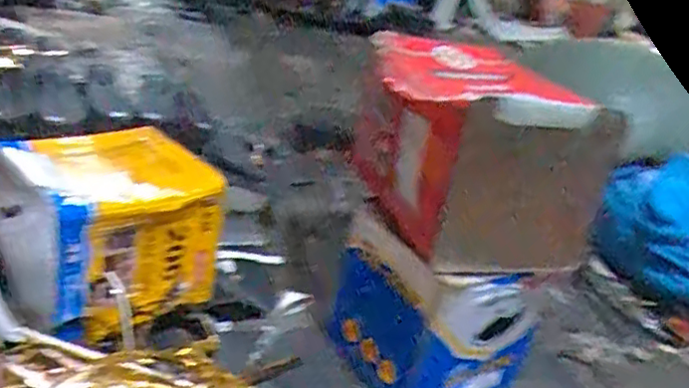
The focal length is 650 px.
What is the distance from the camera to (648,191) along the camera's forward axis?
137.7 centimetres

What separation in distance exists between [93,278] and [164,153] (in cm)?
24.6

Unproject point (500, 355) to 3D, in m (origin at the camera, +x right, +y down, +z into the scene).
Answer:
(0.226, 0.235, 0.939)

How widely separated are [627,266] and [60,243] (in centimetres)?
106.5

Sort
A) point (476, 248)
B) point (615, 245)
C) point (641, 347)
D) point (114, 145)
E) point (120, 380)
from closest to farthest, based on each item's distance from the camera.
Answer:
point (120, 380) → point (476, 248) → point (114, 145) → point (641, 347) → point (615, 245)

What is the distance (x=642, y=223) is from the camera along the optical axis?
1.34 meters

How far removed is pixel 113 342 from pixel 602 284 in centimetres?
95.2

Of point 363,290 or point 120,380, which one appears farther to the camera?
point 363,290

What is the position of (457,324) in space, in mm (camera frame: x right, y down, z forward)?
(154, 178, 880)

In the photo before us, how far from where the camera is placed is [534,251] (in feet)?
2.93

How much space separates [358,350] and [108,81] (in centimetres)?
96.2

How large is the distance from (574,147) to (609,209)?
62.8 centimetres

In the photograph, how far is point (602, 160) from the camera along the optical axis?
839 mm

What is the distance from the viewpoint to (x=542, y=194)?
84.1cm

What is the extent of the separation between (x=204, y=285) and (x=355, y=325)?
0.818 feet

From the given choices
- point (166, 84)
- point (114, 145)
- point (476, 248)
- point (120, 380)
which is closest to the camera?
point (120, 380)

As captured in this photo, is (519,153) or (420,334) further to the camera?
(420,334)

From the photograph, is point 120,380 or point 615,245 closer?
point 120,380

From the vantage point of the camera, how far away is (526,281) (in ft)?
2.91

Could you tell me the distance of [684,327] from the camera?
1.25 m

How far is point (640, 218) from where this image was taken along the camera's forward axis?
1346mm

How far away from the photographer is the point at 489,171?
0.83 meters

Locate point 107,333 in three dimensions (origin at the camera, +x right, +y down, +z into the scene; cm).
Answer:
(-33.3, 19.6, 90.7)
